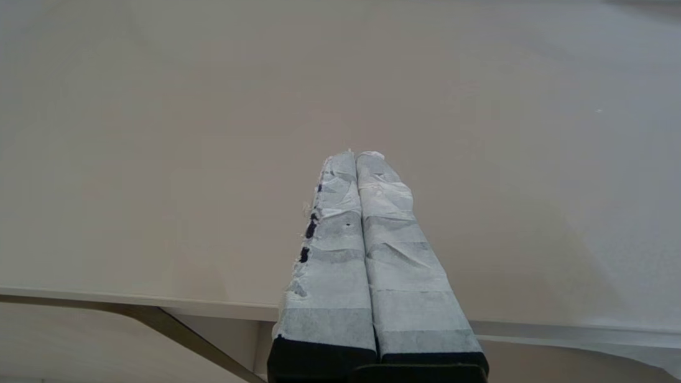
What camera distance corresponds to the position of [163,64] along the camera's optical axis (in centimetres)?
31.1

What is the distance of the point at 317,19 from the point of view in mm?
340

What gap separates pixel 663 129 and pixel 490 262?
0.17 meters

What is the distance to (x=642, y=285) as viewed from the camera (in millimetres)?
226

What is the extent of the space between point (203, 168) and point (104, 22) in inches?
7.35

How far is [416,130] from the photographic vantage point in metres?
0.28

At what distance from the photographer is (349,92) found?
298mm

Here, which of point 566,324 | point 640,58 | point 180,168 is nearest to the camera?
point 566,324

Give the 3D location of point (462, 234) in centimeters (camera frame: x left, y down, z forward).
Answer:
(-7.1, 2.5, 24.1)

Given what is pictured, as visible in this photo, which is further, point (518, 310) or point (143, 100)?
point (143, 100)

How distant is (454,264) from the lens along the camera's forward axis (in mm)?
232

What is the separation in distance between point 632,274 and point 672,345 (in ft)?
0.12

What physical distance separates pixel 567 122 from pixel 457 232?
0.399ft

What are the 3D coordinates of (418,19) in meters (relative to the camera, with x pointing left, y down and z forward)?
(-0.065, -0.144, 0.341)

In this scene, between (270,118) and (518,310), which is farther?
(270,118)

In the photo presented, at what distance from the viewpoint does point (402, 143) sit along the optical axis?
275 millimetres

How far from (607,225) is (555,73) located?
127 mm

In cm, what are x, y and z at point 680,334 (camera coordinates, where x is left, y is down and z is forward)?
(-17.3, 7.3, 21.4)

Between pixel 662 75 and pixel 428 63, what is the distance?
17.1 centimetres

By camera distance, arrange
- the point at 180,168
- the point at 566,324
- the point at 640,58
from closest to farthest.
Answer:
the point at 566,324 < the point at 180,168 < the point at 640,58

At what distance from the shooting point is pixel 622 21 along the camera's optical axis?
34.1 centimetres

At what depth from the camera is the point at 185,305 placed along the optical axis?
221 mm
